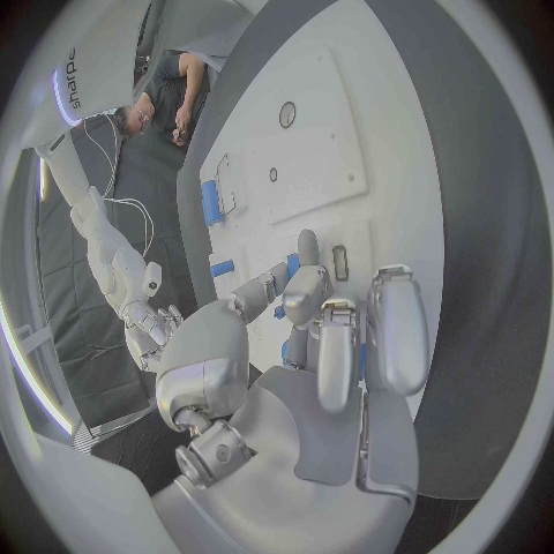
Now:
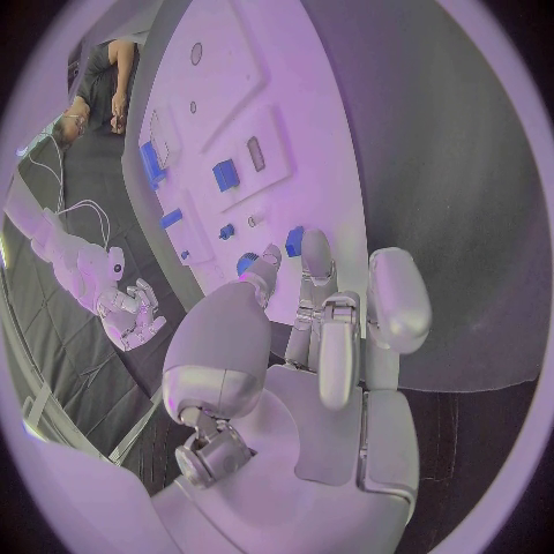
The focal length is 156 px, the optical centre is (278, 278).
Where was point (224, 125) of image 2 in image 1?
[307, 213]
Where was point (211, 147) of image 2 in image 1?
[285, 225]
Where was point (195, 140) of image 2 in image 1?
[268, 208]
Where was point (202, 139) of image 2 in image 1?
[277, 213]
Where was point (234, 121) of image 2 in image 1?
[319, 214]
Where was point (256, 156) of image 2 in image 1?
[340, 268]
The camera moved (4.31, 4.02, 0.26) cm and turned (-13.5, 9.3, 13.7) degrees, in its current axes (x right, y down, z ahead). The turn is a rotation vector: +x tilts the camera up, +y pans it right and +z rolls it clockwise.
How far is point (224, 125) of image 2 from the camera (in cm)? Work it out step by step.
Match in image 1: (307, 213)
Lens distortion: too large to triangulate
Estimated depth ~ 12.2 cm
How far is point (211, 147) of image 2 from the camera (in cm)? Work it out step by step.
Match in image 1: (285, 225)
Lens distortion: too large to triangulate
Estimated depth ~ 14.6 cm
